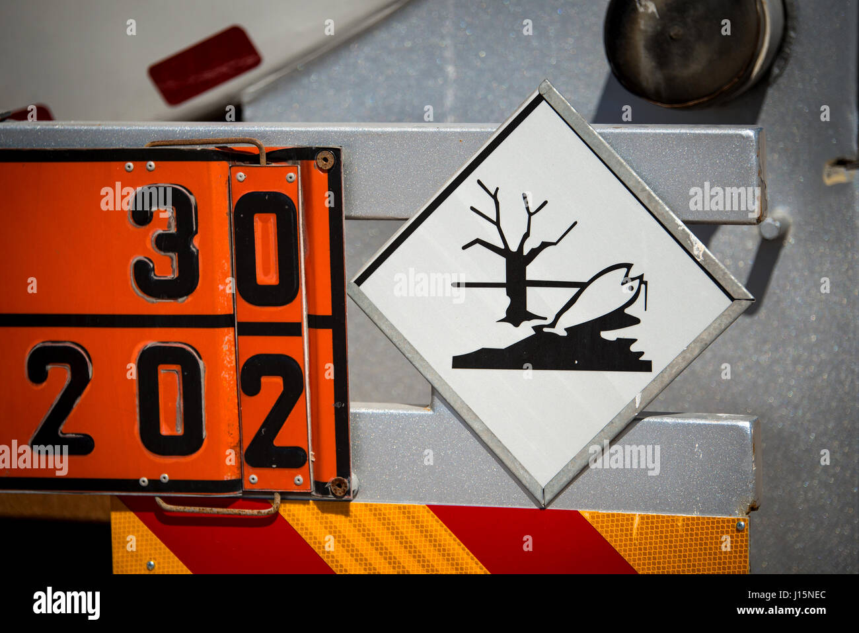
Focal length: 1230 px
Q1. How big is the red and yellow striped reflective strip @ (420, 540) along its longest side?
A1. Approx. 55.5cm

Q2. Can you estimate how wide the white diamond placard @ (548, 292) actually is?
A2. Approx. 30.3cm

